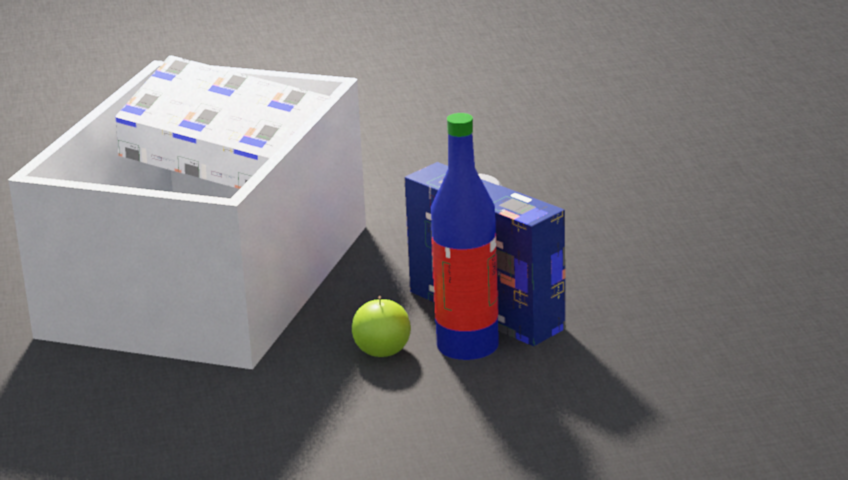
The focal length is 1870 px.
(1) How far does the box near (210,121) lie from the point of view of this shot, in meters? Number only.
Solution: 2.39
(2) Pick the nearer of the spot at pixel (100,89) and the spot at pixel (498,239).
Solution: spot at pixel (498,239)
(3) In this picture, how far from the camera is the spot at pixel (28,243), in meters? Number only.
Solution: 2.29
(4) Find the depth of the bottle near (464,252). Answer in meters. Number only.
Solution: 2.20
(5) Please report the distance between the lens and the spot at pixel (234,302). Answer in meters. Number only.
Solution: 2.23
